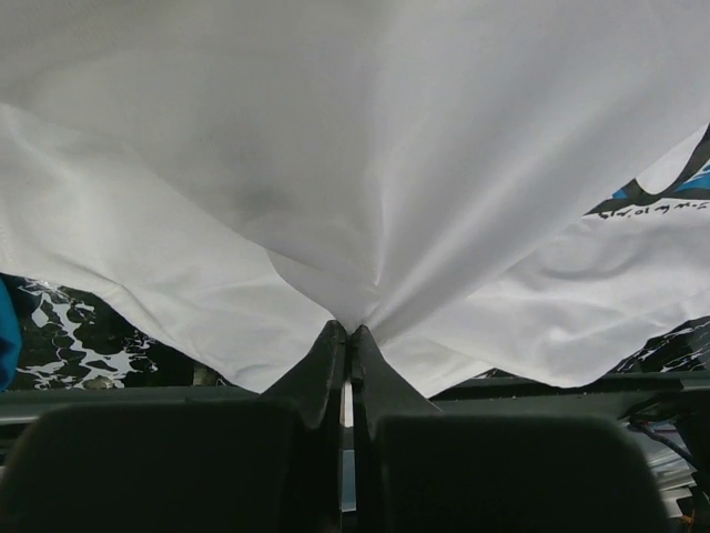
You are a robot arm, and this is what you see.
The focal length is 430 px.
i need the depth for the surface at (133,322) 20.4 centimeters.
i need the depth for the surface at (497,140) 14.1 centimeters.
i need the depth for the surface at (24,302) 19.1 centimeters.
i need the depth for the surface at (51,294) 18.9 centimeters.
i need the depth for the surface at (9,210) 13.7 centimeters.
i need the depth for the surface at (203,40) 11.2 centimeters.
